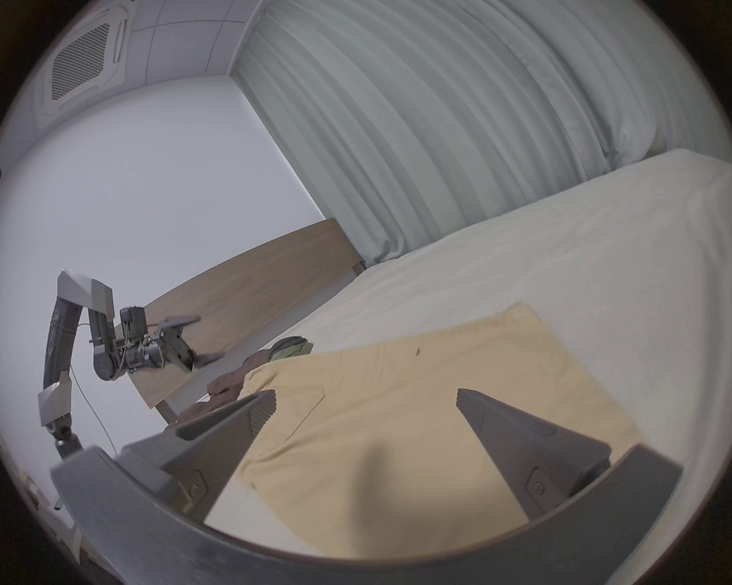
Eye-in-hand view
The image puts pixel (460, 271) at a depth of 43.3 cm.
Measured from the camera, pixel (359, 360) is 26.8 cm away.
From the viewpoint of this photo, pixel (323, 298) is 119.0 cm away.
The range offset of pixel (455, 375) beyond pixel (504, 374) is 3.2 cm.
Relative to the camera, pixel (251, 304) sits at a depth of 92.9 cm.
Pixel (504, 374) lies at a distance from pixel (359, 360) of about 18.2 cm.
Measured from the camera, pixel (385, 131) is 85.0 cm away.
